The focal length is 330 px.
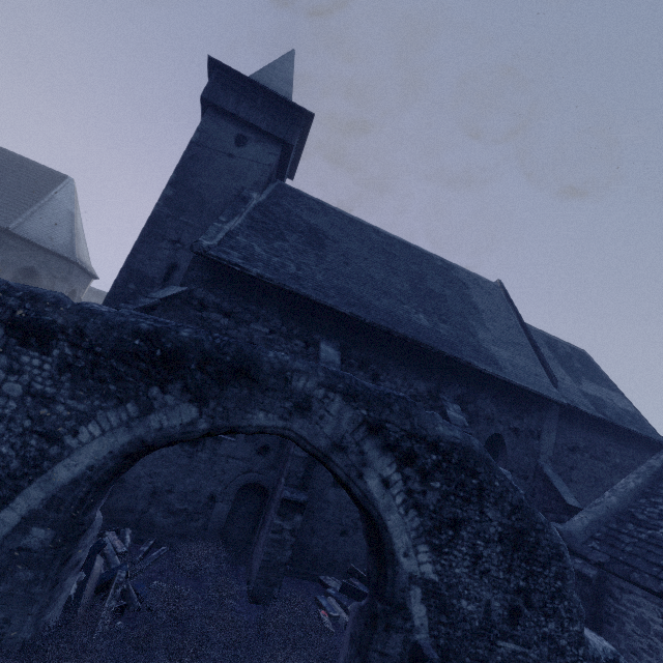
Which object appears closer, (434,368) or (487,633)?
(487,633)

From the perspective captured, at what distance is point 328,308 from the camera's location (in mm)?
9562

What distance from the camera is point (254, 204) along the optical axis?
12.4 metres

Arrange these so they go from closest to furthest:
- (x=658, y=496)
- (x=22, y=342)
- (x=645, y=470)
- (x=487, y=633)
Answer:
1. (x=22, y=342)
2. (x=487, y=633)
3. (x=658, y=496)
4. (x=645, y=470)

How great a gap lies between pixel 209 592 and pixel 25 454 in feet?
14.3

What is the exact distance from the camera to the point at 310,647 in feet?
18.3

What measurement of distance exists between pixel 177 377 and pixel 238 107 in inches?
491

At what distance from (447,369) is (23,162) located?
24.4 metres

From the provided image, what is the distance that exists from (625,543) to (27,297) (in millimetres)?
13937

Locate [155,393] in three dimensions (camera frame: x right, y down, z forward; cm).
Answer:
(-254, 89, 480)

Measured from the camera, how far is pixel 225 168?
1258 cm

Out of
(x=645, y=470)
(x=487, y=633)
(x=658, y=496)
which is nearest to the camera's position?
(x=487, y=633)

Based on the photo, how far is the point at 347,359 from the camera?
10.1m

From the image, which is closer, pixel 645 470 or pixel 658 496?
pixel 658 496

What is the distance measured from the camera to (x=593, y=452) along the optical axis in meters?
12.7

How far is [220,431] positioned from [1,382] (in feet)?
9.63

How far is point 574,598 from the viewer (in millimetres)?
5539

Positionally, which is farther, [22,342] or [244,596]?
[244,596]

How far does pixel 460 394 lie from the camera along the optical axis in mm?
11031

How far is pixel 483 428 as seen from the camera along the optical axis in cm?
1107

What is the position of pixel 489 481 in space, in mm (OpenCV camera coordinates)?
(2668, 2528, 5598)

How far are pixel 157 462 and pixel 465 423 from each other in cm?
851

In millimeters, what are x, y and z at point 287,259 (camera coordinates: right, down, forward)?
(-1430, -2338, 10766)
